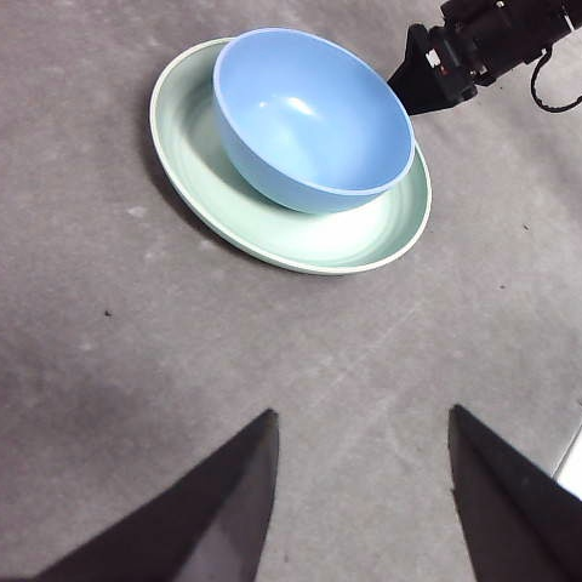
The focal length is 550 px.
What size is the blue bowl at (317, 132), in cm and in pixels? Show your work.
Real size ≈ 13.2 cm
Opposite edges: (242, 34), (367, 201)
Size in the image = √((367 − 242)² + (201 − 34)²) = 209 px
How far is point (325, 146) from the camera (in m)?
0.411
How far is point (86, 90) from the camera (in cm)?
35.3
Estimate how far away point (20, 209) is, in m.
0.296
